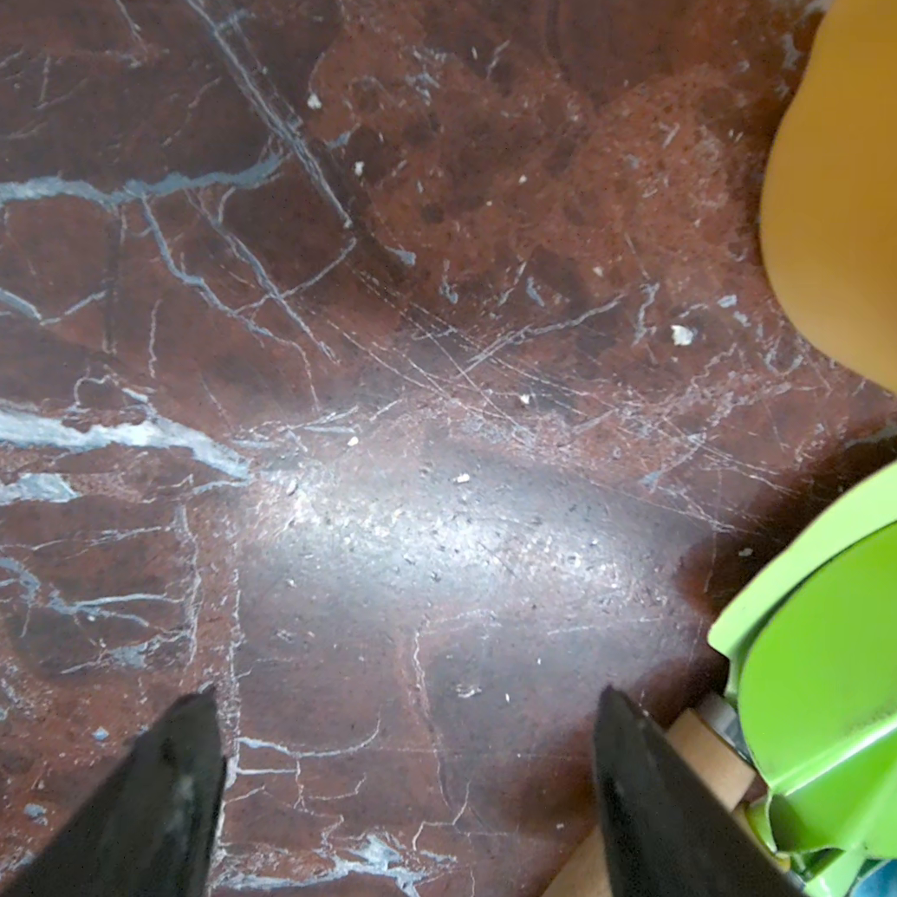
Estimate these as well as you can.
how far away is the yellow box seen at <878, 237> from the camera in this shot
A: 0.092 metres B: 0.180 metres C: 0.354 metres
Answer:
A
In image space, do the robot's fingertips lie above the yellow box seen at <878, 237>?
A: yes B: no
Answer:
B
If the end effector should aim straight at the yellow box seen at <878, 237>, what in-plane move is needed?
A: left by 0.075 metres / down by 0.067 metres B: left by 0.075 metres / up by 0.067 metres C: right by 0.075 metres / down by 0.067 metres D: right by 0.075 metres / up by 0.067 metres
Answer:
D
